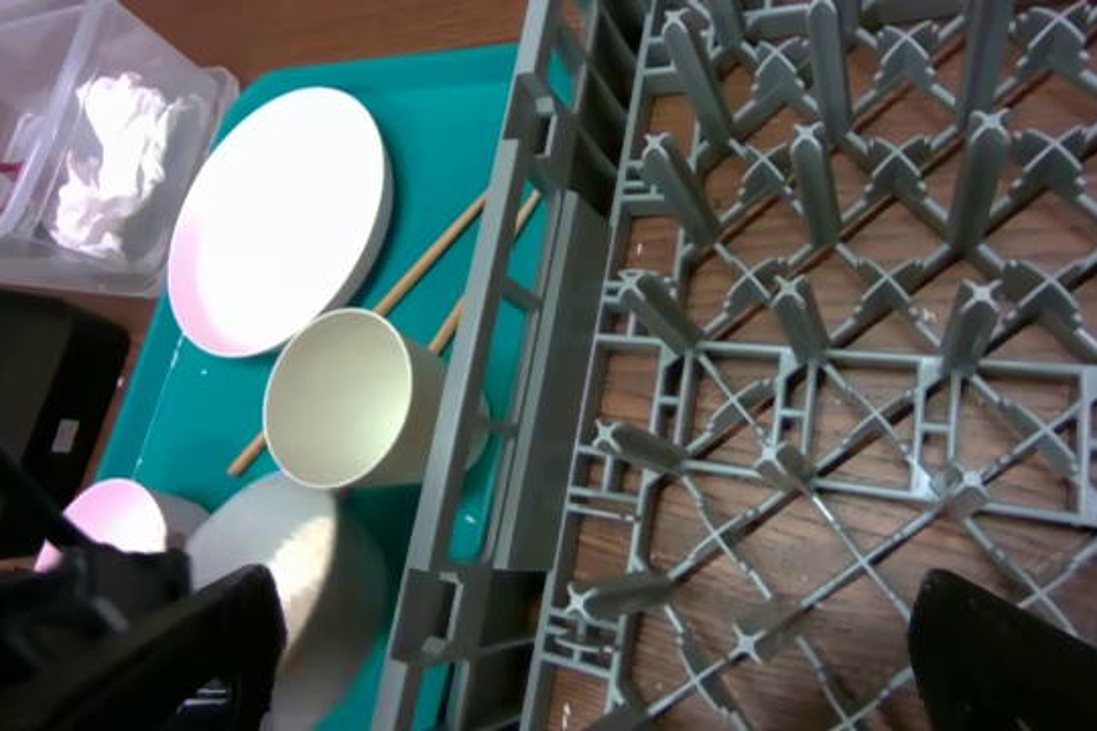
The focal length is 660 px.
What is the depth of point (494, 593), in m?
0.26
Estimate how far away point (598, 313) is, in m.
0.31
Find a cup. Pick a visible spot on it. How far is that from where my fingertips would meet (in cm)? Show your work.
Where the fingertips would meet: at (592, 604), depth ≈ 9.5 cm
Cup: at (358, 378), depth ≈ 28.8 cm
Ahead = object depth − fingertip depth = 28.8 − 9.5 = 19.3 cm
Right of the fingertips ≈ -10.3 cm
Down from the fingertips ≈ -2.8 cm
Total distance = √(ahead² + right² + down²) = √(19.3² + (-10.3)² + (-2.8)²) = 22.1 cm
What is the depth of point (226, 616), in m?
0.08
